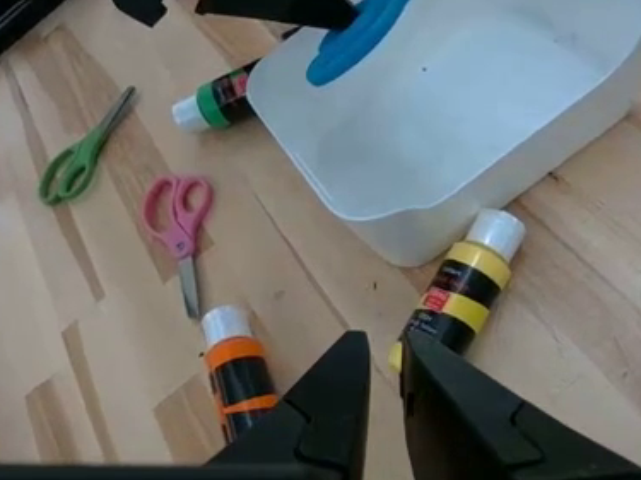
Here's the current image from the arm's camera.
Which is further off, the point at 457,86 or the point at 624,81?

point at 457,86

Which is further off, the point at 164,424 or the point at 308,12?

point at 164,424

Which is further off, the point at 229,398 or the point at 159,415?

point at 159,415

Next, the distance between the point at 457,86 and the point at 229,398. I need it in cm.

24.2

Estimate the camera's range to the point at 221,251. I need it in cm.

38.6

